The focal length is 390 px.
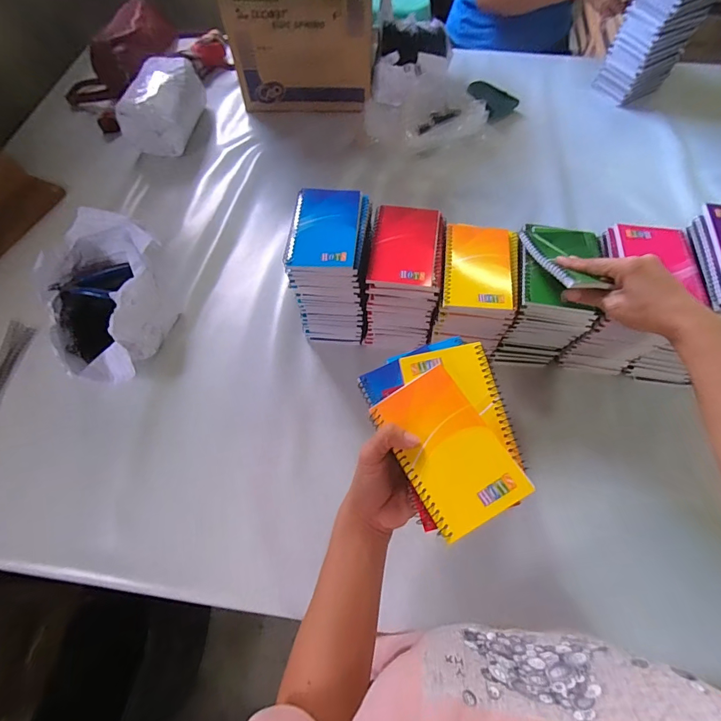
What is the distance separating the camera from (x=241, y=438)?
556 millimetres

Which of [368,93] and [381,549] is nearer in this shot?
[381,549]

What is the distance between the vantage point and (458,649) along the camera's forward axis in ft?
0.81

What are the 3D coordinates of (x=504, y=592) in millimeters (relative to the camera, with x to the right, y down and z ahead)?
(175, 280, 472)

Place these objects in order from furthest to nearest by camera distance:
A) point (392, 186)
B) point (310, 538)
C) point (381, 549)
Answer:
point (392, 186) > point (310, 538) > point (381, 549)

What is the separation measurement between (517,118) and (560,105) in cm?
10.9

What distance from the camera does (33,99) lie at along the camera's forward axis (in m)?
0.92

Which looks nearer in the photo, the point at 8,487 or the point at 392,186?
the point at 8,487

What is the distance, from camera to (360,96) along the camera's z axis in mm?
832

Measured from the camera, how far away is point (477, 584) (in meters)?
0.48

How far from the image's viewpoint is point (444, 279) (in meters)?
0.48

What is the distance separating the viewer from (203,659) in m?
1.04

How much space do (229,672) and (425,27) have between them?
65.46 inches

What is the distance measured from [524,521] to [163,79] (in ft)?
3.23

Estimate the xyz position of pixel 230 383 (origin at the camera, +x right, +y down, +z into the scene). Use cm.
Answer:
(-19.3, 3.5, 58.1)

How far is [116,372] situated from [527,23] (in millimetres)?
1220

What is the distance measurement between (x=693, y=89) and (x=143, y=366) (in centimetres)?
124.8

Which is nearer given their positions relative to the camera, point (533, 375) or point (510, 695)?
point (510, 695)

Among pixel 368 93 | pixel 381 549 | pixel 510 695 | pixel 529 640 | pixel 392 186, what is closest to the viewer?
pixel 510 695

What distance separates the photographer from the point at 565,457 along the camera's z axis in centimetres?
53.1

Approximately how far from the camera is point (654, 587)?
45.7cm

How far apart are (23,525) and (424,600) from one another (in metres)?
0.51

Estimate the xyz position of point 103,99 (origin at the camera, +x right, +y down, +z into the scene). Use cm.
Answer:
(-56.1, -57.0, 85.2)
